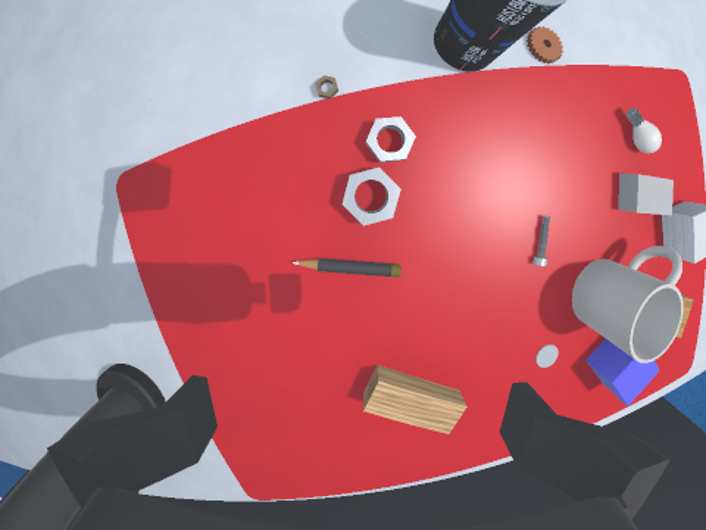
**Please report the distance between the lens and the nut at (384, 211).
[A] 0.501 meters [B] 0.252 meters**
B

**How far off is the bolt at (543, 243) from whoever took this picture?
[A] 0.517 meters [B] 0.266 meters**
B

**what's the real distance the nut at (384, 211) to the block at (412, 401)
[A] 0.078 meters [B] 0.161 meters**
B

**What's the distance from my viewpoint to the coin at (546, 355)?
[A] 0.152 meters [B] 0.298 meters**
B

